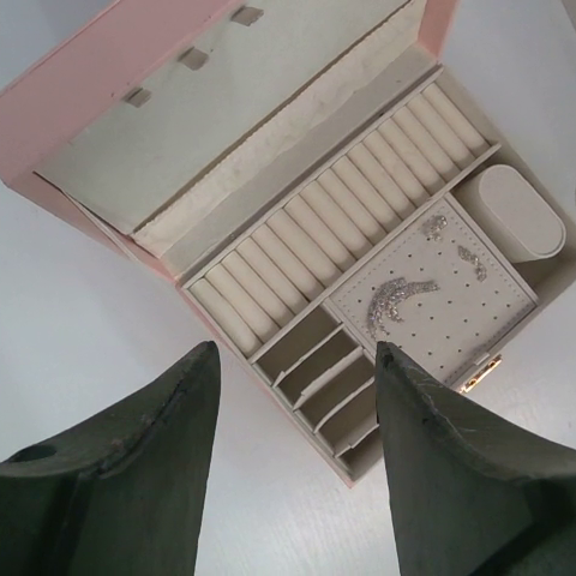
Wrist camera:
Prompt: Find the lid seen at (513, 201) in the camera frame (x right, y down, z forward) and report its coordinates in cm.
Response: (13.8, -5.8, 33.4)

